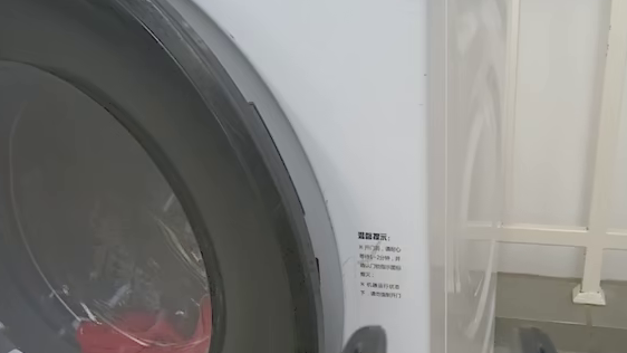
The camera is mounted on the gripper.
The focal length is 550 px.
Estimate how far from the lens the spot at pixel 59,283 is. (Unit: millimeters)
620 millimeters, roughly.
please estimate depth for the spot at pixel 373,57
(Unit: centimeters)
Maybe 34.5 centimeters.
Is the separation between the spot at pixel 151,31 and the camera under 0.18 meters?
No.
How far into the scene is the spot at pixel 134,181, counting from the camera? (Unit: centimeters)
The camera is 52.5 centimeters from the spot at pixel 134,181.
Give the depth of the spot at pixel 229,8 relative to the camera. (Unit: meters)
I'd say 0.378 meters.
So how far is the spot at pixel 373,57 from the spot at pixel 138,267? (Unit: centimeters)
Close to 34.0 centimeters.
